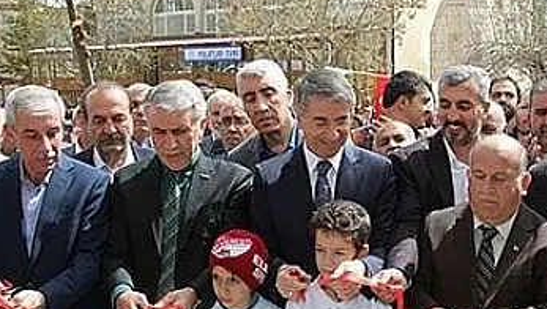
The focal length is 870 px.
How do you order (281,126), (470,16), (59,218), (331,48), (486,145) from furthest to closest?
(470,16), (331,48), (281,126), (59,218), (486,145)

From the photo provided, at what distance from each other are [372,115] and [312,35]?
25.7m

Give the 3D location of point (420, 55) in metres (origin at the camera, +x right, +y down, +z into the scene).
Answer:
(8.74, -5.89, 51.34)

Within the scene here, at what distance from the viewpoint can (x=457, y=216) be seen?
372 cm

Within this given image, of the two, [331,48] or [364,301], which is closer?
[364,301]

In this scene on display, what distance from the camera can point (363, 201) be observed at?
13.4 ft

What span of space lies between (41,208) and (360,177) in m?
1.50

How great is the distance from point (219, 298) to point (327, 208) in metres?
0.65

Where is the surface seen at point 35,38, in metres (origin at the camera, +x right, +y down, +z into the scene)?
(-13.43, -6.56, 51.57)

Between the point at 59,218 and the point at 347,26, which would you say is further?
the point at 347,26

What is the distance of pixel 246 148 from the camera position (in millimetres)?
5071

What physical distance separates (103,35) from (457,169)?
4300cm

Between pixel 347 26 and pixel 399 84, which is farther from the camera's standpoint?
pixel 347 26

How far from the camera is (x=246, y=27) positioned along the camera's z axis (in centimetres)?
4242

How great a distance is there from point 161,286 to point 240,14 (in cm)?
3955

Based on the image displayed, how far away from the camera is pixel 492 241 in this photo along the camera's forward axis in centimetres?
363

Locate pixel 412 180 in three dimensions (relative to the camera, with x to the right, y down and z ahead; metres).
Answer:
(0.71, 0.13, 4.41)

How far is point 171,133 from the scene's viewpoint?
13.4 ft

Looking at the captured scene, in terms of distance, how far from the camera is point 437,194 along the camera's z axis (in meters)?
4.40

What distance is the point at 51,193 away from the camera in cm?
421

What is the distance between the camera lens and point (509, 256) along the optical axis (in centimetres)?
357

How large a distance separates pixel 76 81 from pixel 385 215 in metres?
48.6

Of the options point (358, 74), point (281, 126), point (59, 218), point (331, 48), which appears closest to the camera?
point (59, 218)
